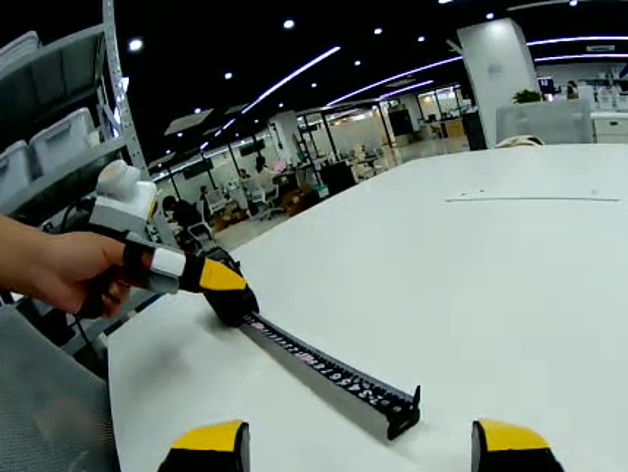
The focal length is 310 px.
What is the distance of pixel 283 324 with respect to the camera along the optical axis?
0.991 feet

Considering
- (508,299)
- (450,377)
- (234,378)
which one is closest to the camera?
(450,377)

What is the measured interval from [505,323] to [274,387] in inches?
7.01

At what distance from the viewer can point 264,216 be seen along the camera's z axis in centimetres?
571.0

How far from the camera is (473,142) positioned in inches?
195.35

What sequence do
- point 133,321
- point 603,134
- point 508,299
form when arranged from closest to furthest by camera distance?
1. point 508,299
2. point 133,321
3. point 603,134

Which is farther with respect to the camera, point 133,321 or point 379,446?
point 133,321

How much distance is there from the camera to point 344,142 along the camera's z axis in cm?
578.4

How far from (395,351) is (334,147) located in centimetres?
588.4

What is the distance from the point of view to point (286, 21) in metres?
3.042

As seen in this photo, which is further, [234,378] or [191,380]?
[191,380]

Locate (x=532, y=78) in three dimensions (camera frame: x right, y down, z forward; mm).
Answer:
(3396, -2804, 3703)

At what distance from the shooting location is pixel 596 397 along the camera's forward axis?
92 millimetres

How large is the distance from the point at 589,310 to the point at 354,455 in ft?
0.614

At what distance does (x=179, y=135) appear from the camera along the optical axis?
5738mm

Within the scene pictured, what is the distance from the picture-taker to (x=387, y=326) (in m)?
0.236

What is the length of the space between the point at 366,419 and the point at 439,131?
242.30 inches

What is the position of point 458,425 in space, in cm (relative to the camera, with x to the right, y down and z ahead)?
(7.3, 9.7, 12.4)

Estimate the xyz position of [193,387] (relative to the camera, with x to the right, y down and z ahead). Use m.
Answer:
(-0.118, 0.136, 0.251)

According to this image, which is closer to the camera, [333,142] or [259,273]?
[259,273]

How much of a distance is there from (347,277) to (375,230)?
0.149 m

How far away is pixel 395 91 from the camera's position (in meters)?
5.569

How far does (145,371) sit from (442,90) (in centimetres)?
647.3
